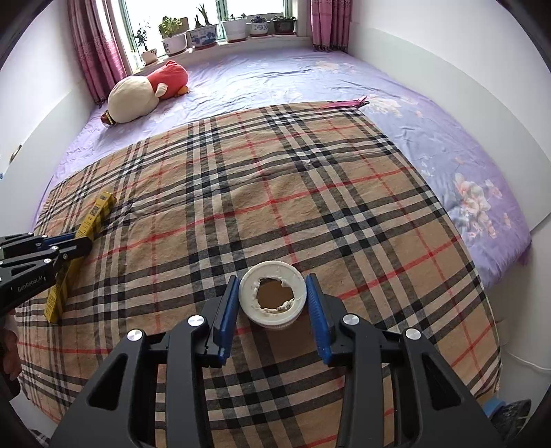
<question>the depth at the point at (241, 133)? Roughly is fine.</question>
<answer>23 cm from the camera.</answer>
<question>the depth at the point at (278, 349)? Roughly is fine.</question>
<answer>11 cm from the camera.</answer>
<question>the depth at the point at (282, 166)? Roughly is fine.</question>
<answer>19 cm from the camera.</answer>
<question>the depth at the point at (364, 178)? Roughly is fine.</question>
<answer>18 cm from the camera.</answer>
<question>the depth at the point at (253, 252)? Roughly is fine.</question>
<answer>14 cm from the camera.</answer>
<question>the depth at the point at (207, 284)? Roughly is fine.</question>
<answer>13 cm from the camera.</answer>
